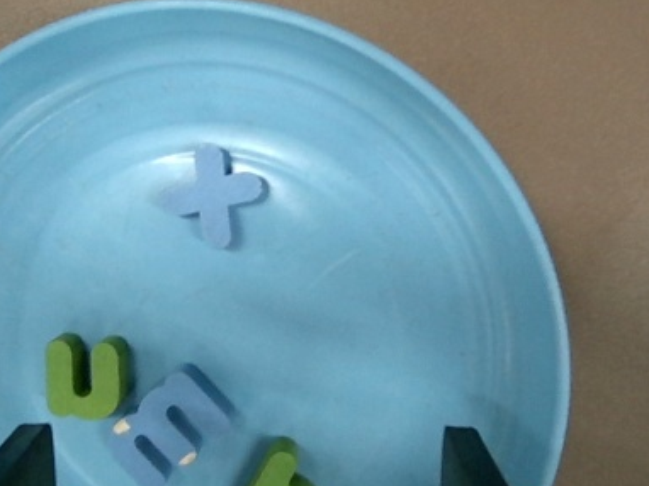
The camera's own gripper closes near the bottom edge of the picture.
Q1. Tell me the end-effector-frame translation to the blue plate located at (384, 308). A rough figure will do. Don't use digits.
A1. Four centimetres to the right, three centimetres up, three centimetres forward.

